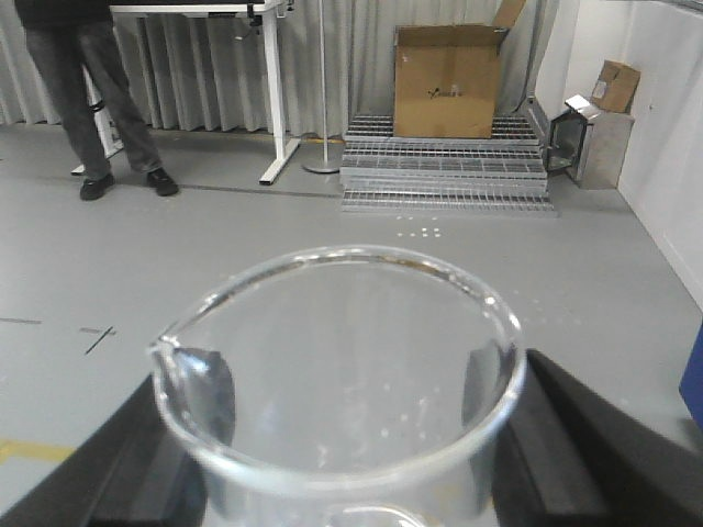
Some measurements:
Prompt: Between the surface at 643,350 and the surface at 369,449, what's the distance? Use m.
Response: 1.76

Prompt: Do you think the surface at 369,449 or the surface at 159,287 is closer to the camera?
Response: surface at 369,449

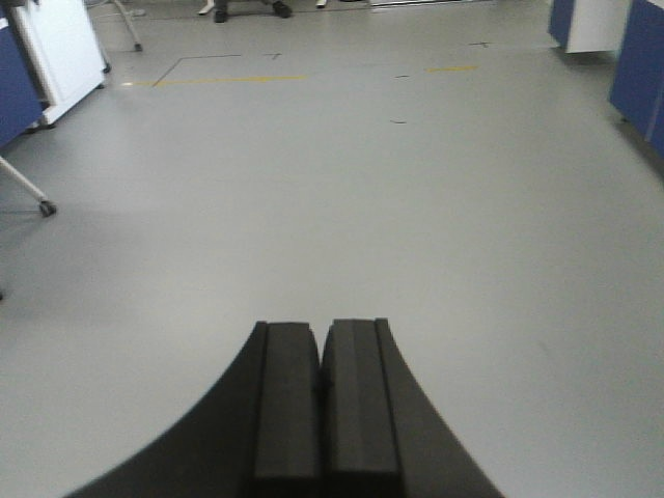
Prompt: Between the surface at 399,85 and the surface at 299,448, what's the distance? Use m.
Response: 2.80

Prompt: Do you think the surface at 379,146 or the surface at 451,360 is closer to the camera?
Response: surface at 451,360

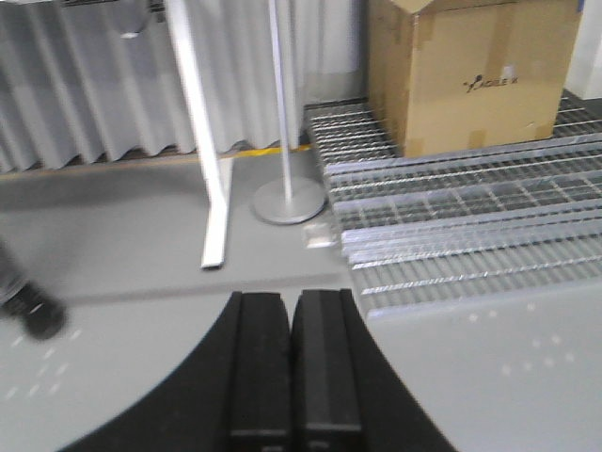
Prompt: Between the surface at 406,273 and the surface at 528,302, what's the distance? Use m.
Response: 0.31

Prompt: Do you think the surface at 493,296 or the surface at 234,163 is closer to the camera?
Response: surface at 493,296

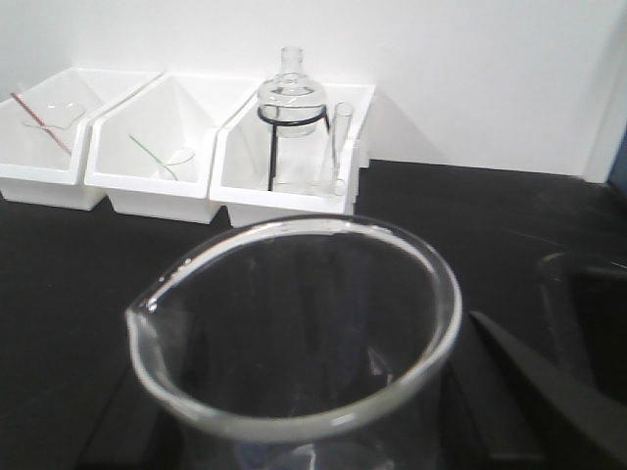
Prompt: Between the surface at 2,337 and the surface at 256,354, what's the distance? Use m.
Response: 0.43

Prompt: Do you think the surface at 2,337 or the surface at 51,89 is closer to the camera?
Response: surface at 2,337

